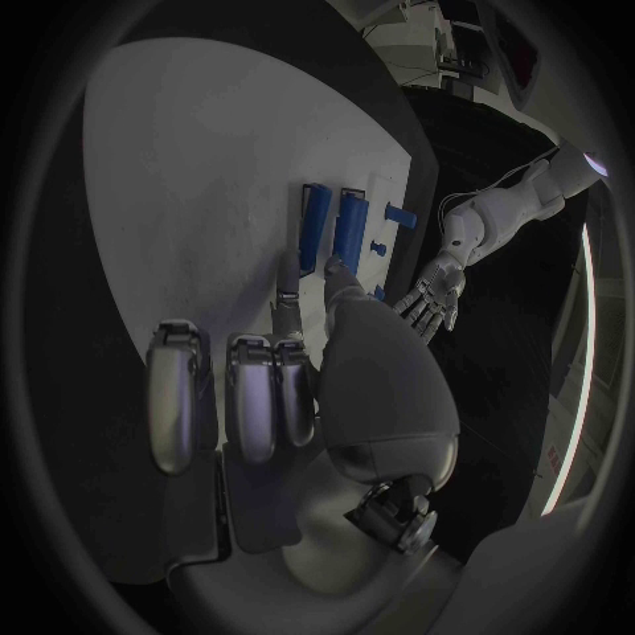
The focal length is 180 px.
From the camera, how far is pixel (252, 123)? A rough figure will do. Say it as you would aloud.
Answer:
Eight centimetres.
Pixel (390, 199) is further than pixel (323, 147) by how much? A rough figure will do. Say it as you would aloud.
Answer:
Eleven centimetres.
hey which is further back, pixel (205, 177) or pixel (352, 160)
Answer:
Pixel (352, 160).
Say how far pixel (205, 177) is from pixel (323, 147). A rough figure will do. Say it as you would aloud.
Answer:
Nine centimetres.
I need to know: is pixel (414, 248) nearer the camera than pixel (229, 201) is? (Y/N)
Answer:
N.
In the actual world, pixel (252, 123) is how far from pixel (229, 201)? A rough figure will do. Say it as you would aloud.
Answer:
Four centimetres.
